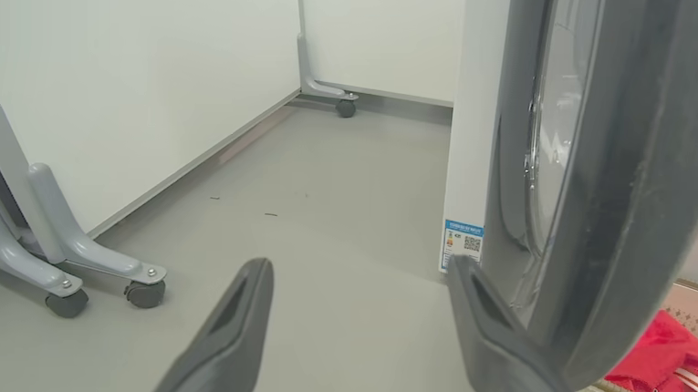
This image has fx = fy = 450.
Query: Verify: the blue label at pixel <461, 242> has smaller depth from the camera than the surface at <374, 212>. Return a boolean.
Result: True
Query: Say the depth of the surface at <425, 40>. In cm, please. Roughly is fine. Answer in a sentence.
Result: The range from the camera to the surface at <425, 40> is 109cm.
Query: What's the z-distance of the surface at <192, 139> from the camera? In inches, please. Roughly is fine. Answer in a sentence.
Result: The distance from the camera to the surface at <192, 139> is 39in.
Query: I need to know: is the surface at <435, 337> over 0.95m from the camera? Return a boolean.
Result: False
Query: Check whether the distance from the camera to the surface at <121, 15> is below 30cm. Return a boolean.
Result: False
